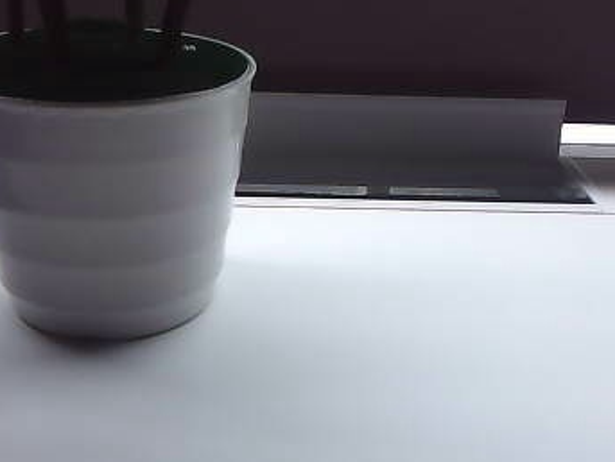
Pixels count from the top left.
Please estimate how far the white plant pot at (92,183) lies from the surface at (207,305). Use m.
0.120 m
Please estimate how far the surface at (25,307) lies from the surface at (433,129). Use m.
0.386 m
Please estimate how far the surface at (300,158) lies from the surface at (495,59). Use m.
0.190 m
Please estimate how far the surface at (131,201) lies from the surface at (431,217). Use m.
0.274 m
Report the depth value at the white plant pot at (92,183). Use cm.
37.9 cm
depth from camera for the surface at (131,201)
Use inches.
15.3 in
